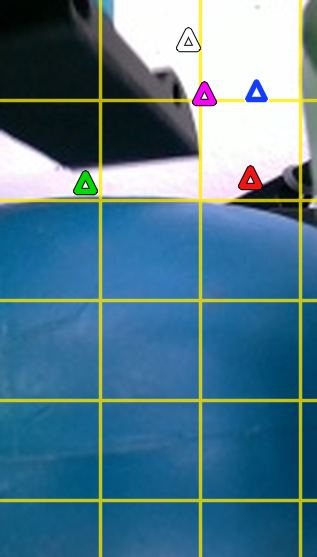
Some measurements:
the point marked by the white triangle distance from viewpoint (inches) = 11.5
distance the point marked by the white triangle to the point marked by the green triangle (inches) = 3.3
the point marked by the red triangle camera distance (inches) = 10.5
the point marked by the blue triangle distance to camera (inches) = 10.7
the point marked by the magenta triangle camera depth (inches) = 11.1
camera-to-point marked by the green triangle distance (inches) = 11.8
